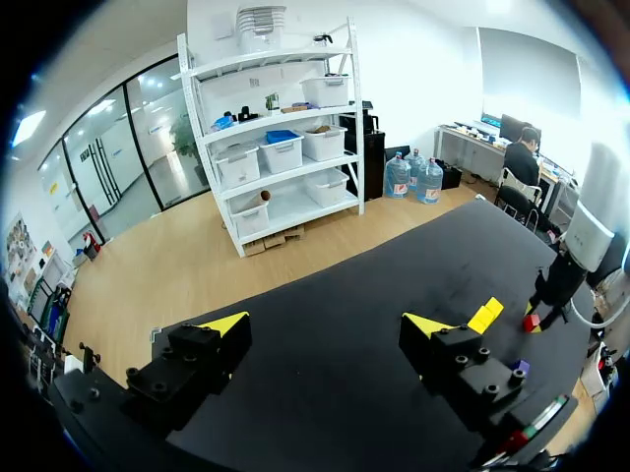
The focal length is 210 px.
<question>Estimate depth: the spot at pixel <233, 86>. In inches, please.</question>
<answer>44.8 in.</answer>
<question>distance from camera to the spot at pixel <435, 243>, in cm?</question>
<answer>49.0 cm.</answer>
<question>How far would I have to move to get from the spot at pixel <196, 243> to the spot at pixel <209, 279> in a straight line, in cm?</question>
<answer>55.5 cm.</answer>
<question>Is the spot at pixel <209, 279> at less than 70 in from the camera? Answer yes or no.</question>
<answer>Yes.</answer>
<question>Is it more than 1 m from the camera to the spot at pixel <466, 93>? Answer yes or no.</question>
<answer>Yes.</answer>
